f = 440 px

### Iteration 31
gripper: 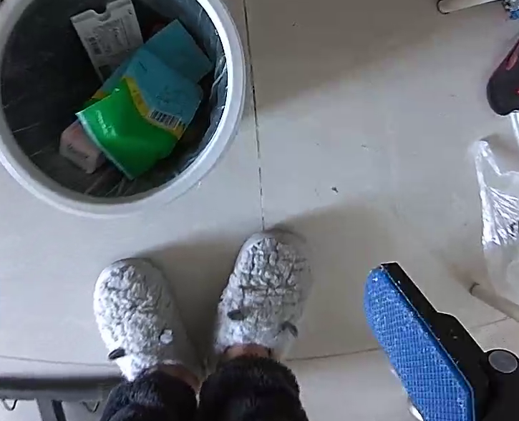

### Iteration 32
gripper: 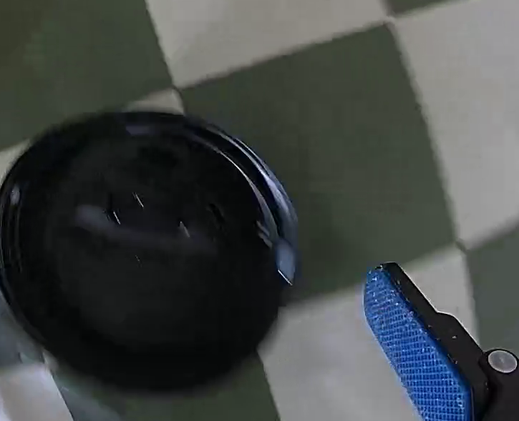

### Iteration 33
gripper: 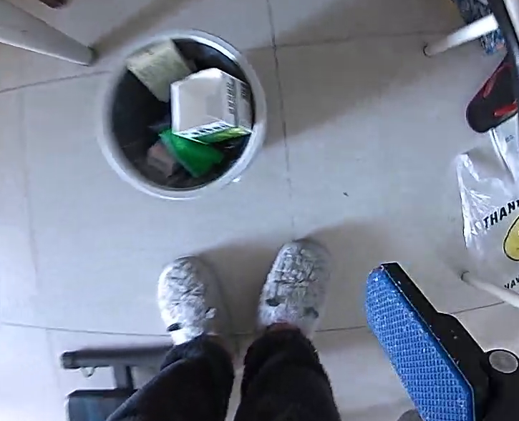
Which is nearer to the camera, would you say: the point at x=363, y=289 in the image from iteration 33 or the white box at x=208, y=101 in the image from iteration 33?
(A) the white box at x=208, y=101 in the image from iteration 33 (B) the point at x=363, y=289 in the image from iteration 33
(A)
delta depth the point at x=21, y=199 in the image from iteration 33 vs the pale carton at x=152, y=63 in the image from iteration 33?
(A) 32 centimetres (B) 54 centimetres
(A)
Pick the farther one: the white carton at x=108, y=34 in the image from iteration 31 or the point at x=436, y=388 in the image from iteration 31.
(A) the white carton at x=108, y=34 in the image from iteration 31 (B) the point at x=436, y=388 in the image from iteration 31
(A)
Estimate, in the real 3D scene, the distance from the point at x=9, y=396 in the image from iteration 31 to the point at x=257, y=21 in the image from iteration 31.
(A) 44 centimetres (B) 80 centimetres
(B)
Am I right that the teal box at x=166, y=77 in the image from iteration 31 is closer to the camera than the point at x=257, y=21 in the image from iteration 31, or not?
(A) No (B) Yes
(B)
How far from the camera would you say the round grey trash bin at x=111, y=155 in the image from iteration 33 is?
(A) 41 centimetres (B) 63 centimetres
(B)
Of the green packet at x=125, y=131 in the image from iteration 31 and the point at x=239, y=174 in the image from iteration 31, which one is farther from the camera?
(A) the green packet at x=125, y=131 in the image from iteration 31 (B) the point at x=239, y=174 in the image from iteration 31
(B)
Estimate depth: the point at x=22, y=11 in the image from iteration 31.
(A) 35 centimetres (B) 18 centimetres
(A)
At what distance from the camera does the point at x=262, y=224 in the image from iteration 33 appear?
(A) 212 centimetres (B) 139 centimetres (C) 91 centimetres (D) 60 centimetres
(C)
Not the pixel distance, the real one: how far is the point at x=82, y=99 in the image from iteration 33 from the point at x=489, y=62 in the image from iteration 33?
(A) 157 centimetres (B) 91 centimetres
(B)
